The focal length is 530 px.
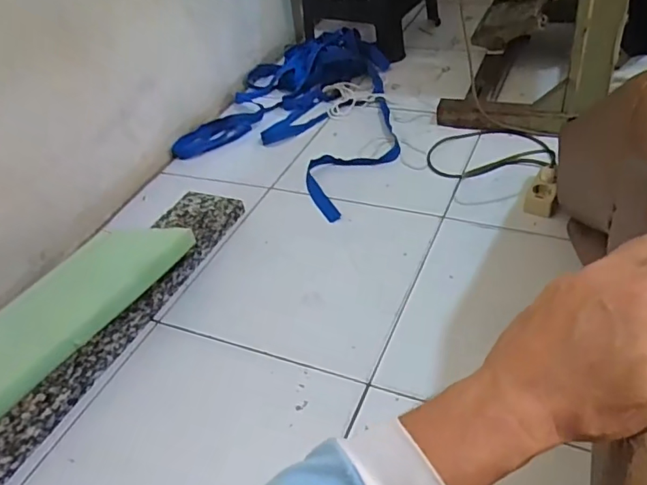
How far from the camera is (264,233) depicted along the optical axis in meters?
1.043

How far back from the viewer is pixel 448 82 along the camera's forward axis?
1382mm

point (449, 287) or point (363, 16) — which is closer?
point (449, 287)

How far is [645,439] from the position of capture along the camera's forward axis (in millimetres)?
269

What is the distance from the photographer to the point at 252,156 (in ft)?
4.115

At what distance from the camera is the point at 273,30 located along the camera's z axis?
1.622 meters

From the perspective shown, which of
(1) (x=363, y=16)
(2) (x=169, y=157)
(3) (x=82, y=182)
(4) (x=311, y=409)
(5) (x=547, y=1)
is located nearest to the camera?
(4) (x=311, y=409)

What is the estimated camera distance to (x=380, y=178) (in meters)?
1.119

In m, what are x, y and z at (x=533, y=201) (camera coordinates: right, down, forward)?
(0.397, -0.077, 0.965)

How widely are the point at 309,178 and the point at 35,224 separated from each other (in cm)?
54.1

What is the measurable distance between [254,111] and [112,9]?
0.410 metres

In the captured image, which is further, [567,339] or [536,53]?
[536,53]

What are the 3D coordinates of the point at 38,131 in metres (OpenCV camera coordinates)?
(-0.538, -0.210, 1.041)

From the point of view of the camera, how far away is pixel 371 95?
1.371 m

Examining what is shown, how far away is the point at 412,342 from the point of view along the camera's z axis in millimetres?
823

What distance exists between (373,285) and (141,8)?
2.621 feet

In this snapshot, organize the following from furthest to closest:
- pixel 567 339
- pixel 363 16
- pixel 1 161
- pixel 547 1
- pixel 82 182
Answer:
pixel 363 16
pixel 547 1
pixel 82 182
pixel 1 161
pixel 567 339

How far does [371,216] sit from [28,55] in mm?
691

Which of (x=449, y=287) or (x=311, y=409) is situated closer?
(x=311, y=409)

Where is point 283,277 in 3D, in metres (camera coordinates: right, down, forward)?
(-0.069, 0.063, 0.947)

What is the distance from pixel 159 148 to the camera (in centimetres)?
130.0

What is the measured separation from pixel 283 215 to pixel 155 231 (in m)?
0.245

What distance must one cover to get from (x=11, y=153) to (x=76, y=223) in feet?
0.621
